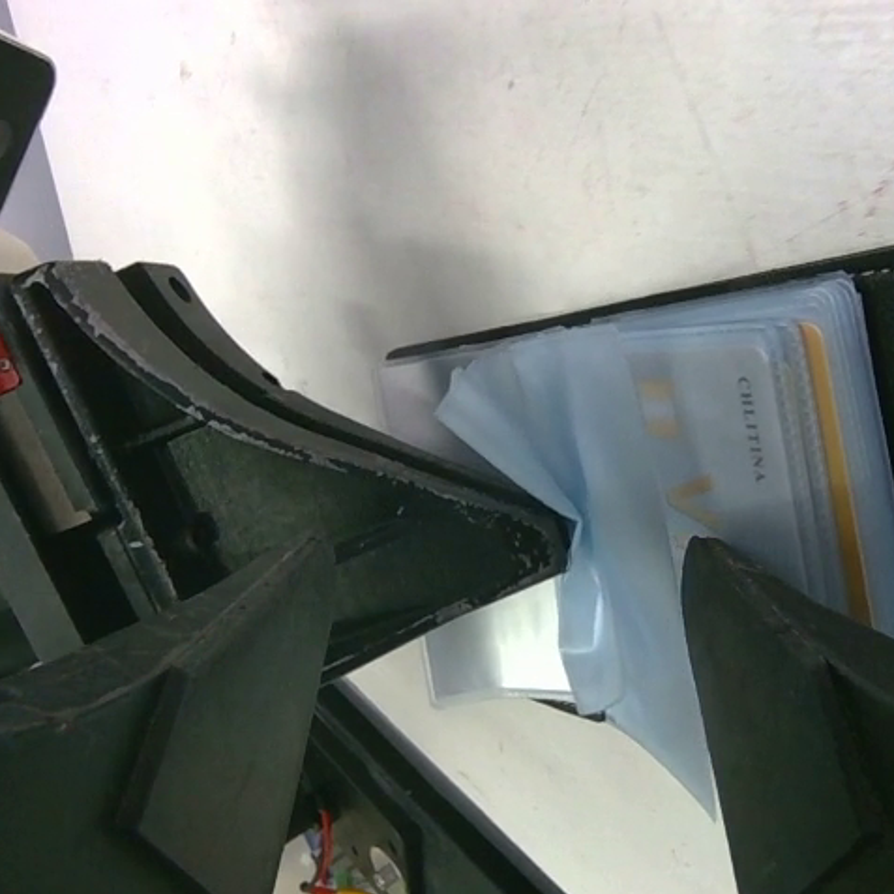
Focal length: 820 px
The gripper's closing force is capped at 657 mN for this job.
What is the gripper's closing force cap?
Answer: 657 mN
Quick sanity check: is the lifted sleeve at pixel <615, 563> closer than 8 cm to the end effector tips? Return a boolean.
Answer: True
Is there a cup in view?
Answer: No
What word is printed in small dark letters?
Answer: CHLITINA
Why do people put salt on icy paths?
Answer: Salt lowers the freezing point of water, which helps the ice melt.
Fingertips: closer than 10 cm to the gold-edged card at pixel <831, 469>? Return a boolean.
Answer: True
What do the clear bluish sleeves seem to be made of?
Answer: Thin, flexible plastic
Is the white-grey card at pixel <737, 460> at a distance of less than 9 cm from the tips of the gripper fingers? Return a boolean.
Answer: True
